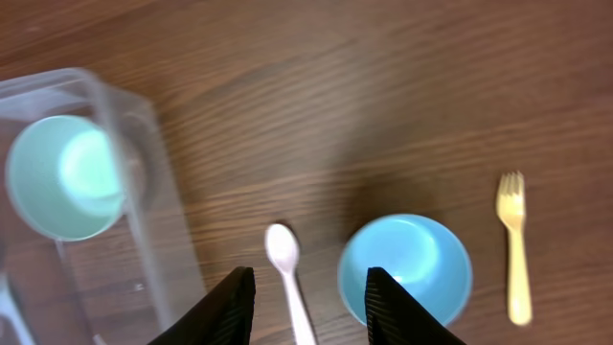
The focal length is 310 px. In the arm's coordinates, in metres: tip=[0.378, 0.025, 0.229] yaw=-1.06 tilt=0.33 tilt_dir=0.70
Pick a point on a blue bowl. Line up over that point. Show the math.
Blue bowl: at (405, 243)
Where the gripper would land: (319, 181)
Gap right in the picture ≈ 0.091 m
Gap up in the picture ≈ -0.065 m
Picture right, in the arm's axes = (cos(yaw), sin(yaw)) = (cos(-1.06), sin(-1.06)) = (0.489, -0.872)
Picture up, in the arm's axes = (-sin(yaw), cos(yaw)) = (0.872, 0.489)
Move = gap right × picture right + gap up × picture up = 0.091 × (0.489, -0.872) + (-0.065) × (0.872, 0.489) = (-0.012, -0.111) m
New position = tip + move = (0.378, 0.025) + (-0.012, -0.111) = (0.366, -0.086) m
Length of the move = √((-0.012)² + (-0.111)²) = 0.112 m
Lined up to begin with (within 0.02 m)? 0.112 ≥ 0.02, so no
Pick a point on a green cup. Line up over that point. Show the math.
Green cup: at (67, 196)
Where the gripper would land: (319, 181)
Gap right in the picture ≈ -0.272 m
Gap up in the picture ≈ -0.019 m
Picture right, in the arm's axes = (cos(yaw), sin(yaw)) = (cos(-1.06), sin(-1.06)) = (0.489, -0.872)
Picture up, in the arm's axes = (-sin(yaw), cos(yaw)) = (0.872, 0.489)
Move = gap right × picture right + gap up × picture up = -0.272 × (0.489, -0.872) + (-0.019) × (0.872, 0.489) = (-0.150, 0.228) m
New position = tip + move = (0.378, 0.025) + (-0.150, 0.228) = (0.228, 0.253) m
Length of the move = √((-0.150)² + 0.228²) = 0.273 m
Lined up to begin with (within 0.02 m)? 0.273 ≥ 0.02, so no
